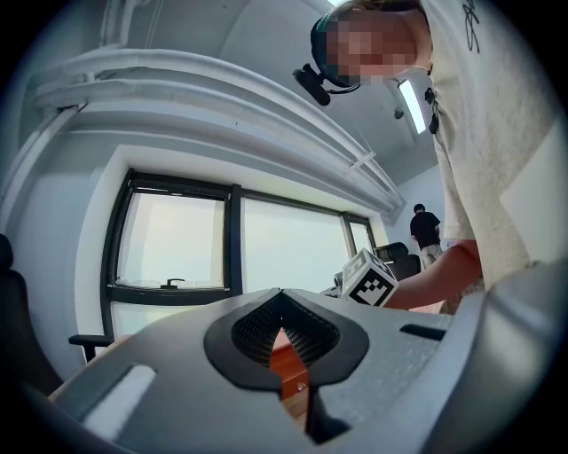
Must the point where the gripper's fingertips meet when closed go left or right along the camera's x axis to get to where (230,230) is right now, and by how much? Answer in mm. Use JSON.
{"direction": "left", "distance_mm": 418}

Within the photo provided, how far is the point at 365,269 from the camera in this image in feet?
0.52

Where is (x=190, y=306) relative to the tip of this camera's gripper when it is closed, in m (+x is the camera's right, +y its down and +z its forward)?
(-0.636, 0.497, 0.605)

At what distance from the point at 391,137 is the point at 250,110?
11.362ft

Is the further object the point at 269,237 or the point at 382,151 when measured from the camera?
the point at 382,151

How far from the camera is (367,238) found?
2442 mm

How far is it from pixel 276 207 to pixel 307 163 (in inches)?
23.01

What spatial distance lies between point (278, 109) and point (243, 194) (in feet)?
2.56

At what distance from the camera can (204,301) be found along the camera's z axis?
76.1cm

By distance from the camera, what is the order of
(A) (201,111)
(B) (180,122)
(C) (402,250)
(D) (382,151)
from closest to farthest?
(A) (201,111) < (B) (180,122) < (C) (402,250) < (D) (382,151)

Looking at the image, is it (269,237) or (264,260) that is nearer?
(264,260)

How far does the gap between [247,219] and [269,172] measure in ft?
1.54

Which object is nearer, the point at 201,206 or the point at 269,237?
the point at 201,206

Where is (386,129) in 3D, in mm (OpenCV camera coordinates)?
(2254, -2111, 2106)

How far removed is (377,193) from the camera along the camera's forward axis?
2.06 meters

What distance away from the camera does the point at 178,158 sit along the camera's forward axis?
0.74 meters

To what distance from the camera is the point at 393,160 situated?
9.717 ft

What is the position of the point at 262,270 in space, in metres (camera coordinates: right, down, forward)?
(-0.183, 0.390, 1.120)

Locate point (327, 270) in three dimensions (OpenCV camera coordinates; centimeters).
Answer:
(53.1, 55.6, 153.3)

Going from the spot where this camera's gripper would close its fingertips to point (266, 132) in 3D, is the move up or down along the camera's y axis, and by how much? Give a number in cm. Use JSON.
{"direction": "up", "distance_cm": 77.2}

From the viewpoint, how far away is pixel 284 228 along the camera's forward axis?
1.41 meters

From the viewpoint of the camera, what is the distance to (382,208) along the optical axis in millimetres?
2754

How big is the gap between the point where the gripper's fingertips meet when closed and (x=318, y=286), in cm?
146.0

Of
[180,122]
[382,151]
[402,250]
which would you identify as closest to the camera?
[180,122]

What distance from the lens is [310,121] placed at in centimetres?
84.9

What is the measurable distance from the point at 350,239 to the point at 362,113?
7.779 feet

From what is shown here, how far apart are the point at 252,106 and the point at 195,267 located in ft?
3.94
